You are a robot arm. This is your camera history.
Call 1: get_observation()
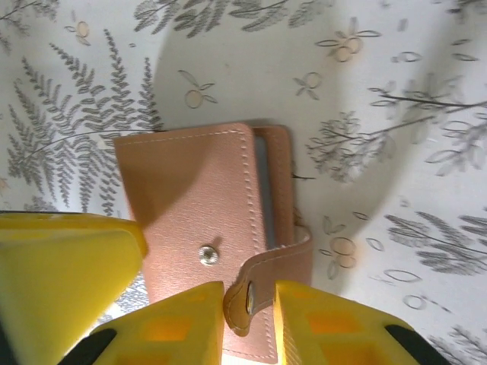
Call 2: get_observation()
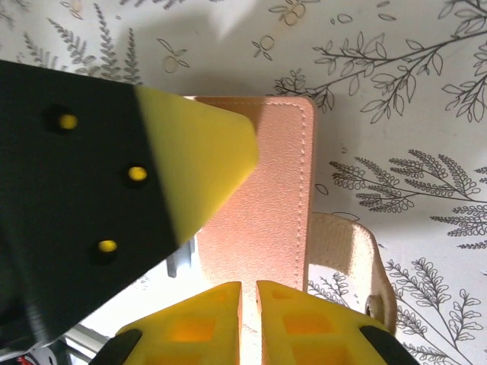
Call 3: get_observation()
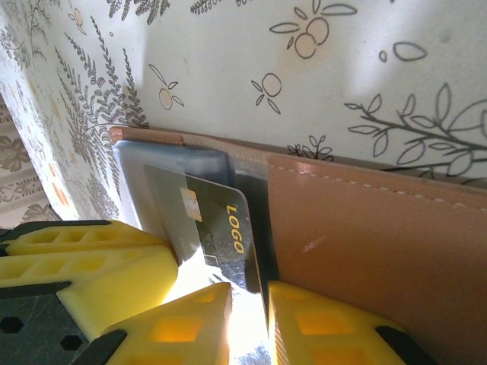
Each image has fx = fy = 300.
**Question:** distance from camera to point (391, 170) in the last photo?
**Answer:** 2.3 inches

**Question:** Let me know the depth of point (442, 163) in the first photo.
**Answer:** 3.7 inches

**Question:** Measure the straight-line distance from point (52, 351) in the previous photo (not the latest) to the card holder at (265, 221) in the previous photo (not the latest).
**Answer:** 11.6 inches

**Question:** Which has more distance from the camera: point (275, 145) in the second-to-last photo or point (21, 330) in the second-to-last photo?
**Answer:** point (275, 145) in the second-to-last photo

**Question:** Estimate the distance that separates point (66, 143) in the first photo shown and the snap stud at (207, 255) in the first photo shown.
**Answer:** 4.7 inches

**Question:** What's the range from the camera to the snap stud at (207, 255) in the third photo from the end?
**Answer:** 4.9 inches

